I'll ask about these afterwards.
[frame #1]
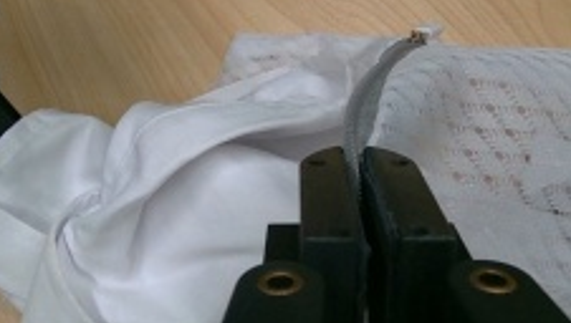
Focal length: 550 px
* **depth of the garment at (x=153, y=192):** 16 cm
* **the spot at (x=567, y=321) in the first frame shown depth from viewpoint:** 6 cm
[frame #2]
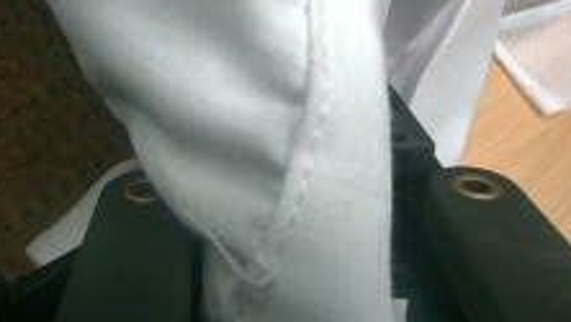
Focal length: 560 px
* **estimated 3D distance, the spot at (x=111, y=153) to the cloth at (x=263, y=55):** 25 cm
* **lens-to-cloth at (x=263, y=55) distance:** 7 cm
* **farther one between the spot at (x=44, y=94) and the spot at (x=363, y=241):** The spot at (x=44, y=94)
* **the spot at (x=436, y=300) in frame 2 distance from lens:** 8 cm
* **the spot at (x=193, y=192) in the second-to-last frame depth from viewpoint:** 17 cm
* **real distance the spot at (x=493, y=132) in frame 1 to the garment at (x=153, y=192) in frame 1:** 14 cm
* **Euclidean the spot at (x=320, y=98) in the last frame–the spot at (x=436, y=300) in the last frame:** 3 cm
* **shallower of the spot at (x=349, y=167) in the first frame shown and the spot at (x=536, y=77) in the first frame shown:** The spot at (x=349, y=167) in the first frame shown
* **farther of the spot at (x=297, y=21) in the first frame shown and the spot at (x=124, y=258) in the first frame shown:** The spot at (x=297, y=21) in the first frame shown
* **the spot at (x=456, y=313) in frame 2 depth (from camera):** 7 cm
